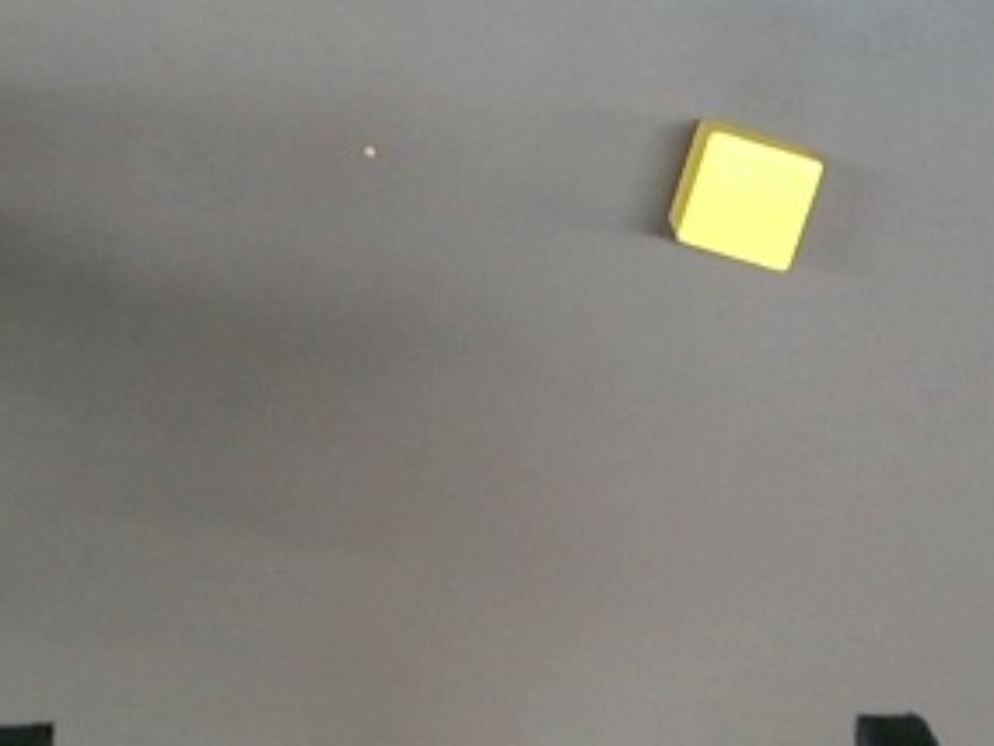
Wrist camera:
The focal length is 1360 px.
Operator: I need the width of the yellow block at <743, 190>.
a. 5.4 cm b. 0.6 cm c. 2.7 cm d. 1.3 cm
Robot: a.
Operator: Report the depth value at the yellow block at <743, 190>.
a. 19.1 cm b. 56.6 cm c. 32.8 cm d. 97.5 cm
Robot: b.
